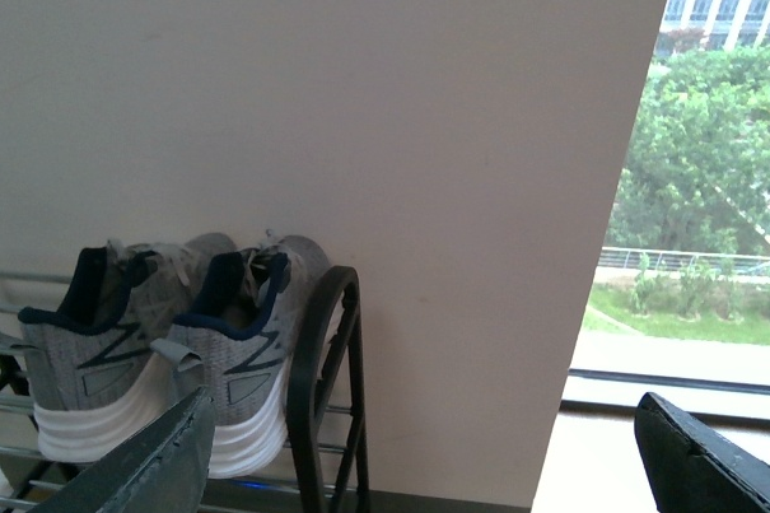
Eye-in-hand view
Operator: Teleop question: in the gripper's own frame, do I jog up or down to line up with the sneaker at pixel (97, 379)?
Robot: down
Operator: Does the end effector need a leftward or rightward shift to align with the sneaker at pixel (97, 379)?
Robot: left
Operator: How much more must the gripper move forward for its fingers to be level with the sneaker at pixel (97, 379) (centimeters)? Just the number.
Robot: 18.2
